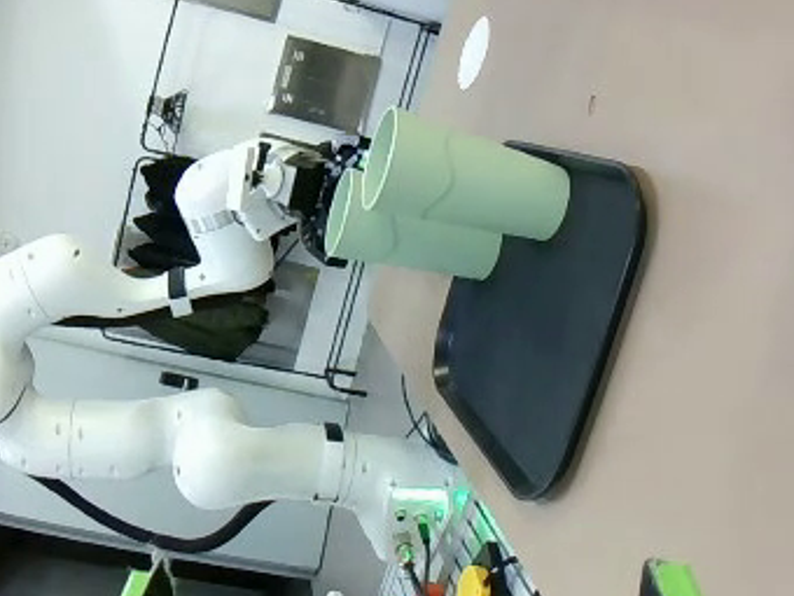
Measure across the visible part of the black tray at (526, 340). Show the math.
Actual span ≈ 26.5 cm
Edge pixels: (487, 456), (586, 156)
Span in the image = √((586 − 487)² + (456 − 156)²) = 316 px
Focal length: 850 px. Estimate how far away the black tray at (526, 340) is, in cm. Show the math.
Depth = focal length × actual span ÷ span in the image = 850 × 26.5 ÷ 316 = 71.3 cm
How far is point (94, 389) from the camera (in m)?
4.481
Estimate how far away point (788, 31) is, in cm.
43.6
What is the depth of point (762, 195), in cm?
44.4
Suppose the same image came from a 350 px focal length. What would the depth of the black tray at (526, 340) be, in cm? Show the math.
Depth = focal length × actual span ÷ span in the image = 350 × 26.5 ÷ 316 = 29.4 cm
